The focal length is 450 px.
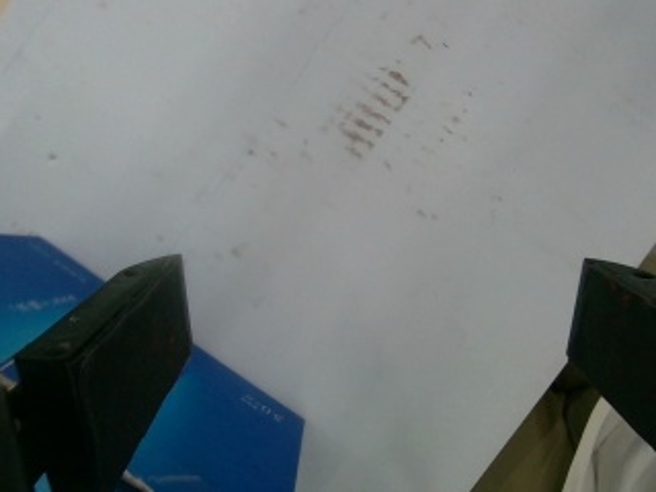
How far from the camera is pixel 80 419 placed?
6.2 centimetres

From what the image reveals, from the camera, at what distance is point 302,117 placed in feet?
1.103

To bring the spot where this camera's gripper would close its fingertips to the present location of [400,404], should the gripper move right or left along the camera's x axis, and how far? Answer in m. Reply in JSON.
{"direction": "right", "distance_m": 0.044}

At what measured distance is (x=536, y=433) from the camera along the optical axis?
1.361 feet

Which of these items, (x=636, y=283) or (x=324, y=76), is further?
(x=324, y=76)

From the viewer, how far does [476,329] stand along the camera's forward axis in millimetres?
336

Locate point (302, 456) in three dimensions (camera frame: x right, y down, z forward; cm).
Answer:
(-1.9, 15.8, 33.4)

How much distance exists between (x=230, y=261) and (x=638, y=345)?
28.9 cm

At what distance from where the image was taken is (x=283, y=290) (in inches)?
13.20

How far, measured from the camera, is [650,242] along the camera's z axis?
33.6cm

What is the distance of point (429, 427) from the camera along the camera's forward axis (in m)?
0.334

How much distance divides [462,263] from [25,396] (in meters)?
0.312

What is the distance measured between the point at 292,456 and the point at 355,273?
0.133 metres

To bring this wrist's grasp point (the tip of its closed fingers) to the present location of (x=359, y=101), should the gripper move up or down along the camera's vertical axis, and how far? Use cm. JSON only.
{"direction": "up", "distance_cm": 11.7}

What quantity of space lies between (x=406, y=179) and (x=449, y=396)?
6.62 inches

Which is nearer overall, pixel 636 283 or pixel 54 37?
pixel 636 283

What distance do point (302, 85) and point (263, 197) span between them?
0.090m

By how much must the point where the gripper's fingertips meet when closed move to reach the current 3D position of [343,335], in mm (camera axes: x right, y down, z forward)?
(0, 59, 222)

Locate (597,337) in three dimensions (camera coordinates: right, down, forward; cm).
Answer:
(5.3, 1.8, 8.5)

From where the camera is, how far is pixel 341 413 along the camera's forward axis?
334 mm

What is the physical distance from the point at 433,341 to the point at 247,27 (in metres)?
0.276

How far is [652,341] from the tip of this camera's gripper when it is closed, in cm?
6.0

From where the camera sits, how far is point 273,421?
29.9 cm

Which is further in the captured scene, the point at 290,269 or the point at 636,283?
the point at 290,269

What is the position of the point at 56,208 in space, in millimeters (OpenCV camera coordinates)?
(-203, -28, 335)
